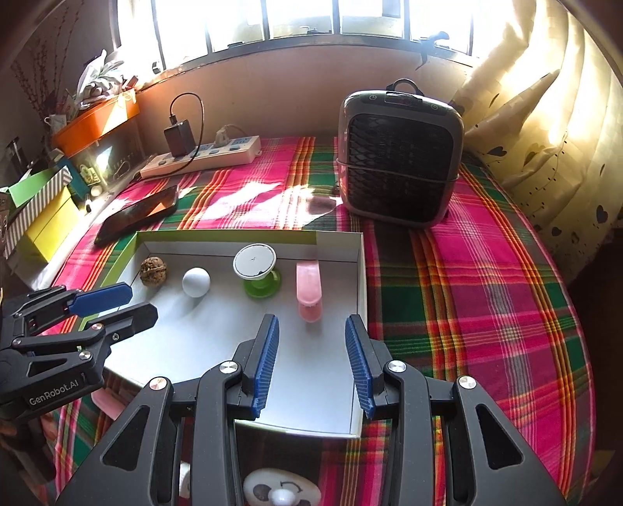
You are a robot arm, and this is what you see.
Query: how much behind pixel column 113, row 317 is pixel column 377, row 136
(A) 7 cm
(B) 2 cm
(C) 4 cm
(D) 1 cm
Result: A
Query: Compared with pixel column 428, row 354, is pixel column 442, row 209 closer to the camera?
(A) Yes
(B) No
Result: B
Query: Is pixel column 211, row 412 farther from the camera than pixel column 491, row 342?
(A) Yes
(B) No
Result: B
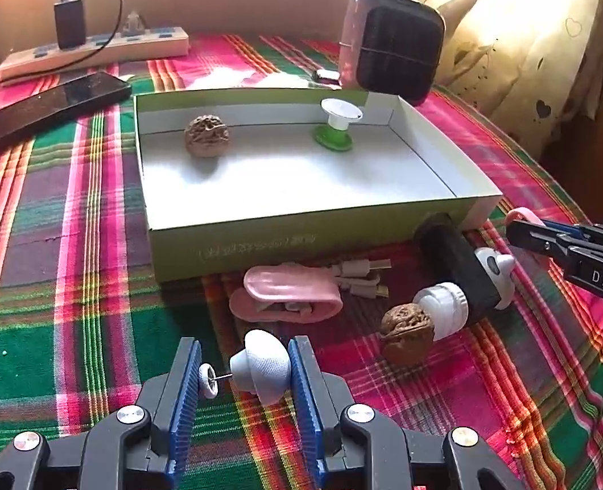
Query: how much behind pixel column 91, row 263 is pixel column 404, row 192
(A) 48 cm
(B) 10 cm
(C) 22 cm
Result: B
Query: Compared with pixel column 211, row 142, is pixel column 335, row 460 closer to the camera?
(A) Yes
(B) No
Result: A
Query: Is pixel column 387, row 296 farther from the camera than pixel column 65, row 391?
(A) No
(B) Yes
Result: B
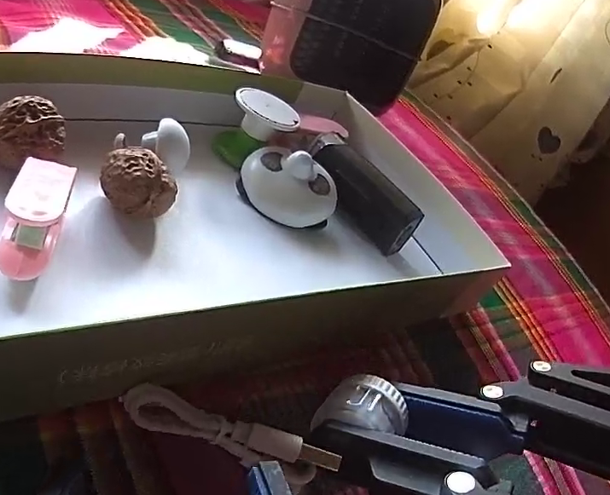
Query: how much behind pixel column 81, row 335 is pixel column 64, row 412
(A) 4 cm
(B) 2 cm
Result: B
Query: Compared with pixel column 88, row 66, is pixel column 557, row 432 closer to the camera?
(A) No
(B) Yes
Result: B
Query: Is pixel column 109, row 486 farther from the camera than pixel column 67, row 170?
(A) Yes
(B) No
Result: B
